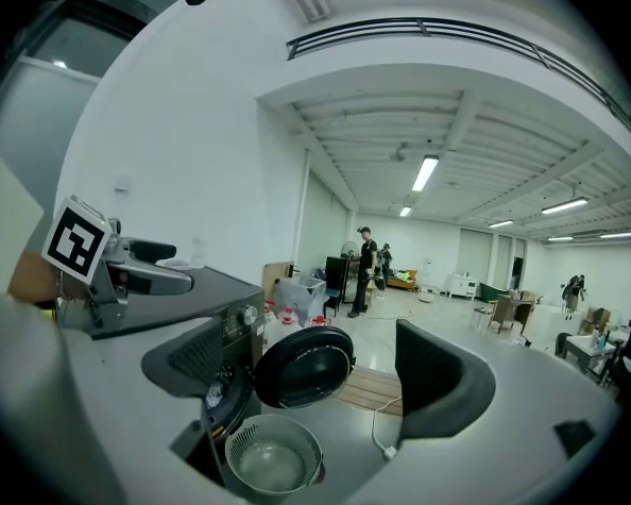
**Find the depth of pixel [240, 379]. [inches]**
Roughly 19.0 in from the viewpoint.

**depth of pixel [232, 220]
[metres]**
Estimated at 1.259 m.

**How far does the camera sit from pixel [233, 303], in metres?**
0.423 m or so.

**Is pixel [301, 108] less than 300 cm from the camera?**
Yes

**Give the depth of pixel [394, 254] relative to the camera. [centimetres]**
Looks like 539.0 cm.

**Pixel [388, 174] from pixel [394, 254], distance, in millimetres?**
~3217 mm

